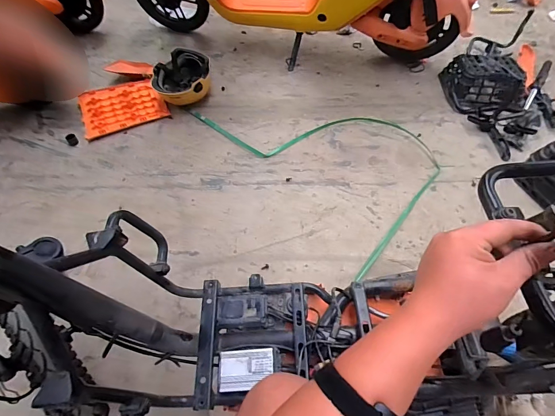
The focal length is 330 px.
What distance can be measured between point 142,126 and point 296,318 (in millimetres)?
1072

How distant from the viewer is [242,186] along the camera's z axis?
118.6cm

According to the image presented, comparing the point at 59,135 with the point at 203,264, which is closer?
the point at 203,264

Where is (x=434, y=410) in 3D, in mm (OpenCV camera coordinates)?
(296, 383, 632)

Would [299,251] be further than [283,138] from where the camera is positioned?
No

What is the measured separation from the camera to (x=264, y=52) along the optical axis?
1713mm

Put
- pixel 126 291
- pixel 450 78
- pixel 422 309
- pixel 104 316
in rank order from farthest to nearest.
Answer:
pixel 450 78 > pixel 126 291 > pixel 104 316 > pixel 422 309

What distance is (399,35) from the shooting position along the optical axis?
1.419 metres

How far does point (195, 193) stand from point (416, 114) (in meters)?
0.977

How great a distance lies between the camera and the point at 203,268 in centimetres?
101.0

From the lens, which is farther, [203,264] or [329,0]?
[329,0]

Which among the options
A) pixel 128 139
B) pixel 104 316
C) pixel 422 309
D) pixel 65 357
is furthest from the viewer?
pixel 128 139

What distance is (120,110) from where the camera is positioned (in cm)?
140.3

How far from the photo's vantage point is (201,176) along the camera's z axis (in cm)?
122.3

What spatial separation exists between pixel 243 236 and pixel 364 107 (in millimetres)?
797

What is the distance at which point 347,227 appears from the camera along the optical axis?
43.52 inches

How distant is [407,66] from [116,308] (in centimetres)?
162.7

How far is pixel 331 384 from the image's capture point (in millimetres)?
295

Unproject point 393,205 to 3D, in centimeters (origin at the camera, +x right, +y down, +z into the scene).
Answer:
(40.0, -0.7, 115.5)

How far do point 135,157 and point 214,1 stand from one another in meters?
0.764

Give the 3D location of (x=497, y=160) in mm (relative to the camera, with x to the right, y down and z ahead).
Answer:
(834, -182, 1268)

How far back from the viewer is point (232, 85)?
1550 millimetres

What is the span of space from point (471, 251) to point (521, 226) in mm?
50
